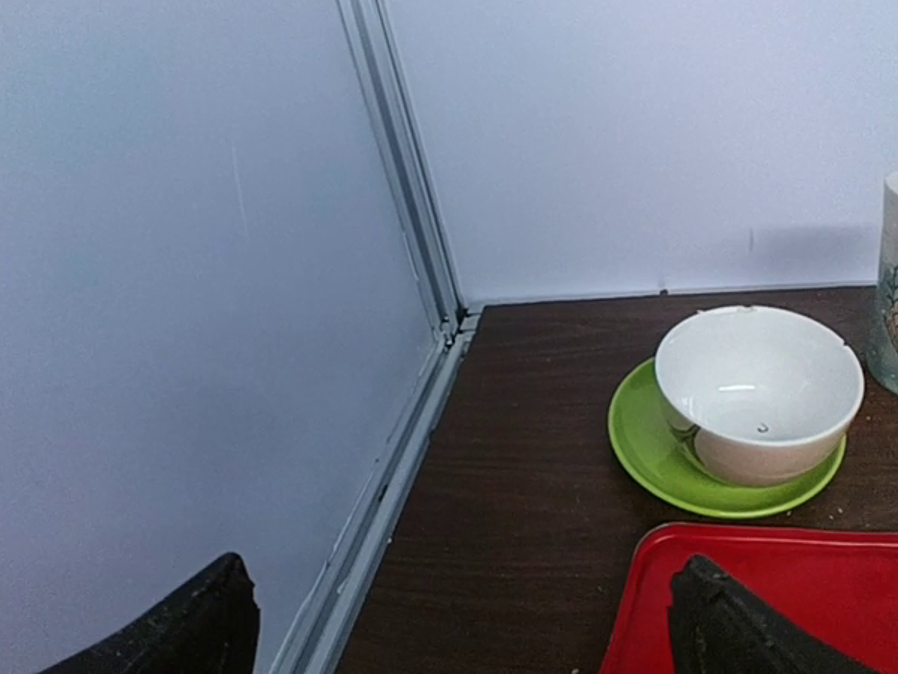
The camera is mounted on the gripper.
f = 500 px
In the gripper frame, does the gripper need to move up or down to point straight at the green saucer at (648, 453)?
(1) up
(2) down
(2)

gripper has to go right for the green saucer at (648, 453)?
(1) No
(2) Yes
(2)

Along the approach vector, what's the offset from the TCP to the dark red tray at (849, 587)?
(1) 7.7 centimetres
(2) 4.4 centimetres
(2)

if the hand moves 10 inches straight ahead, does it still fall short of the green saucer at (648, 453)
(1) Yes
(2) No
(2)

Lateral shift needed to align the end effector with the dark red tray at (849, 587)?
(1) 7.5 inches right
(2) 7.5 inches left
(1)

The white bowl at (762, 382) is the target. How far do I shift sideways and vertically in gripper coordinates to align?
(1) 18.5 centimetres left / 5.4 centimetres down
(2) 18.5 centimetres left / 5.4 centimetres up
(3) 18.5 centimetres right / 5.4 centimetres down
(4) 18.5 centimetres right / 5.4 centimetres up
(3)

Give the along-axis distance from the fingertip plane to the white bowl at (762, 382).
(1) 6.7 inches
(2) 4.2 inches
(1)

